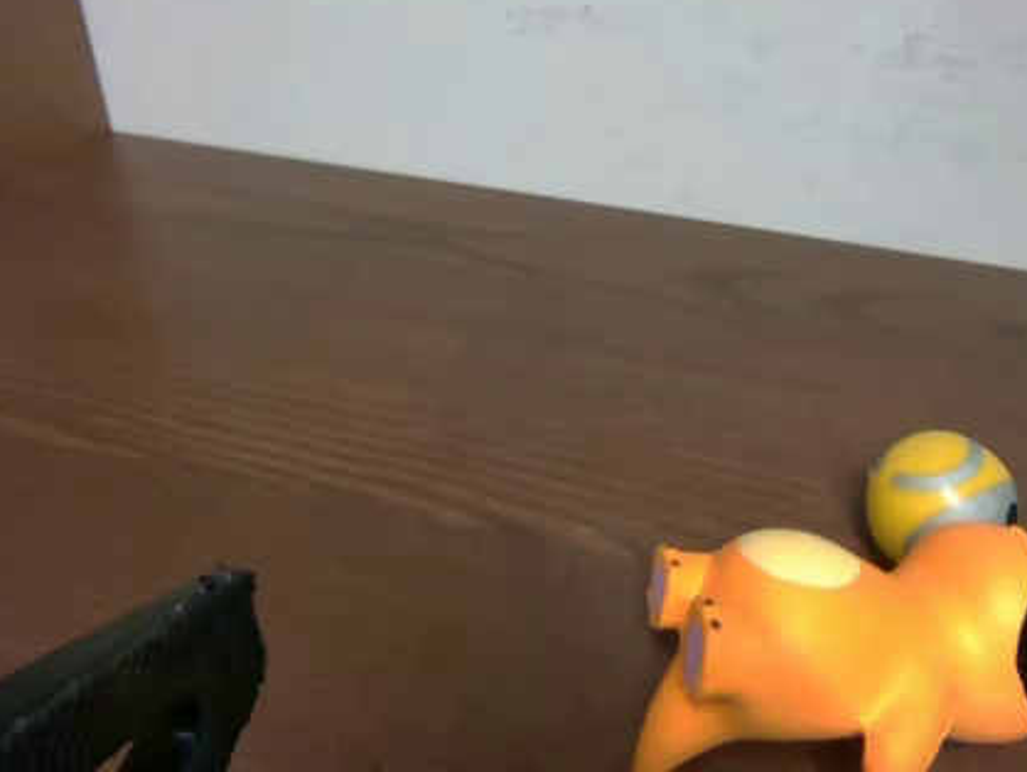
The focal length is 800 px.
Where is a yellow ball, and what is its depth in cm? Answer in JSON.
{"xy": [944, 485], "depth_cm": 29.9}
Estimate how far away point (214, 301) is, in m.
0.457
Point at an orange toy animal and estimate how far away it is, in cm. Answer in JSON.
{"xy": [834, 650], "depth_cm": 22.0}
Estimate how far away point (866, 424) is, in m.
0.416
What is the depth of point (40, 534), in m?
0.305
